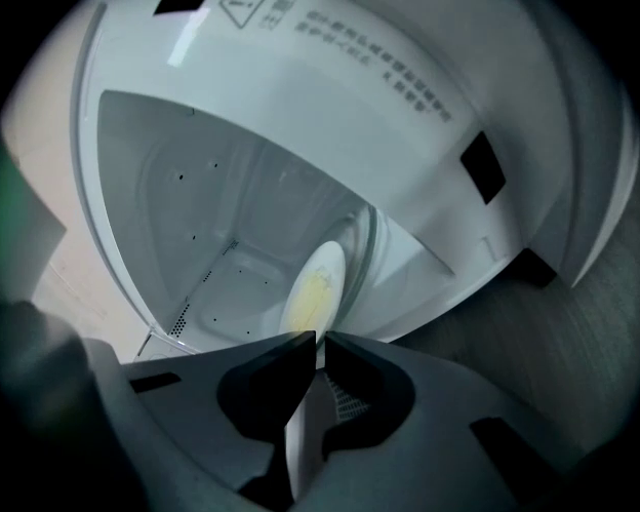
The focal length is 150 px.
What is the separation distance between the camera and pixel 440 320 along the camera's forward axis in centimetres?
9.7

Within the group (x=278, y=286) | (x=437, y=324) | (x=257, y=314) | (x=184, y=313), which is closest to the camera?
(x=437, y=324)

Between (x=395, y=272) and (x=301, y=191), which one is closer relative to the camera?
(x=395, y=272)

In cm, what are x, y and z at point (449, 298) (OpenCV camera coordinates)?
(7.7, 2.5, 7.4)

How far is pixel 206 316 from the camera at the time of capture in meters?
0.223

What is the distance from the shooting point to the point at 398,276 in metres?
0.098

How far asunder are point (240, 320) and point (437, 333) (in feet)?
0.975

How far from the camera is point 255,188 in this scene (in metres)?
0.268

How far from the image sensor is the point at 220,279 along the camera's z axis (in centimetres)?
28.3

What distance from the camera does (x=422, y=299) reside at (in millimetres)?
83

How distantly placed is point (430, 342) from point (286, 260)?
1.084ft

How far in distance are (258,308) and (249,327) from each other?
0.158 ft

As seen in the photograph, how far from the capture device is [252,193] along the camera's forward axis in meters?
0.273

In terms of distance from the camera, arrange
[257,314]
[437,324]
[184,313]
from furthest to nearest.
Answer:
[257,314], [184,313], [437,324]

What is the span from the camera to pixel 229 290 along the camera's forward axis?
285 millimetres

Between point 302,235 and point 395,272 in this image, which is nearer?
point 395,272

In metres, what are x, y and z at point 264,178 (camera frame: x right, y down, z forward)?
(-0.101, -0.141, 0.256)

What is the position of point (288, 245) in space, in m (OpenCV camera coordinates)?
(-0.071, -0.023, 0.350)

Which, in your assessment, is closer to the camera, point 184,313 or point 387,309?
point 387,309

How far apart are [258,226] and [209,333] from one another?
0.754 ft

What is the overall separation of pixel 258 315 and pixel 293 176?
27.4 cm

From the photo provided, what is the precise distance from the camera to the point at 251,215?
30.7 cm

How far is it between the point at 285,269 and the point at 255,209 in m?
0.161
